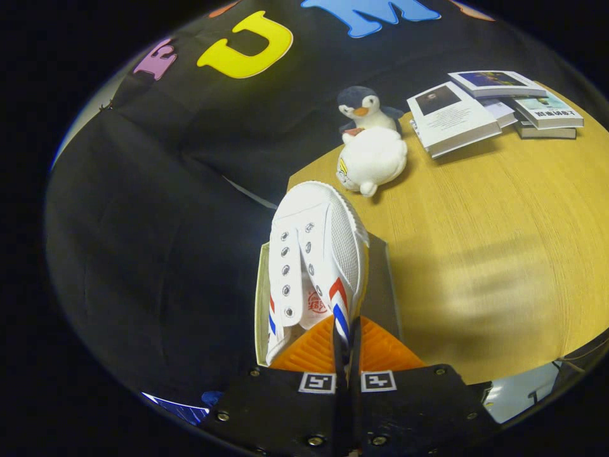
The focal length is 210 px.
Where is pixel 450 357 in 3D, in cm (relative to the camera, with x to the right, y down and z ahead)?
(21.8, 24.0, 20.7)

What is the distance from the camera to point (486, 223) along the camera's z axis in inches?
9.77

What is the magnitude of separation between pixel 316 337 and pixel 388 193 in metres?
0.420

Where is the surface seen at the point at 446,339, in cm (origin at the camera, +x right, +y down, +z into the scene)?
(21.6, 20.6, 23.0)

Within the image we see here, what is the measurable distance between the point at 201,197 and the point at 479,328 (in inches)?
42.99

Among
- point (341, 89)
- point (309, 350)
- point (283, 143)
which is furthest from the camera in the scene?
point (283, 143)

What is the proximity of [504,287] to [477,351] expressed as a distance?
0.127 metres

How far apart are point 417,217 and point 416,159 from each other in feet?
0.578

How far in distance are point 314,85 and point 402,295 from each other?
748mm

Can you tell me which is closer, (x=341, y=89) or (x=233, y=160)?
(x=341, y=89)

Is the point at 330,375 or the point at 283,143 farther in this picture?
the point at 283,143

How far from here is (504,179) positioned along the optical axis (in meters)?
0.235

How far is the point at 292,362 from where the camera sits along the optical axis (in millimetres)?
83

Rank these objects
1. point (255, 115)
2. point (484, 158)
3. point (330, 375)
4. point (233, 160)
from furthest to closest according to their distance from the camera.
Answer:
point (233, 160) > point (255, 115) > point (484, 158) > point (330, 375)

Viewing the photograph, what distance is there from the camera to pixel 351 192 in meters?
0.539

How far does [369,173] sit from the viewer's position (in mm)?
416

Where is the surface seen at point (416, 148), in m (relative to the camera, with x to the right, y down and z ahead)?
(0.265, -0.235, 0.427)

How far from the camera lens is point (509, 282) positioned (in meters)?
0.184

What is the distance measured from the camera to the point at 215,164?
3.104 feet

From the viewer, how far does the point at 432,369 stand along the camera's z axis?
0.176 ft

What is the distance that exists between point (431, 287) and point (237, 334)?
2.843ft

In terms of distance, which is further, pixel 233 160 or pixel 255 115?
pixel 233 160

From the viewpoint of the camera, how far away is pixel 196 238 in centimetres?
85.1
